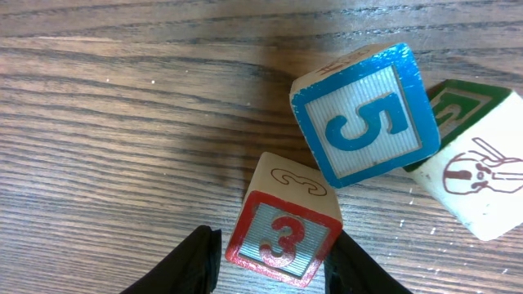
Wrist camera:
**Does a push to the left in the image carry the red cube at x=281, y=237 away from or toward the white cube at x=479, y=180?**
Away from

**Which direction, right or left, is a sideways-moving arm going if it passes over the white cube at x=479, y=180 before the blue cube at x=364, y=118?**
Left

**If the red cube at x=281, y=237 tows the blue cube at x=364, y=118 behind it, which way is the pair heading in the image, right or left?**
Left

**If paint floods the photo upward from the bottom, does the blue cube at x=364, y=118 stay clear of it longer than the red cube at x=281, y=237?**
Yes

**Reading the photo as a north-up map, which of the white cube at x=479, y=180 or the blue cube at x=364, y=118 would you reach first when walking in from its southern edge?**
The white cube

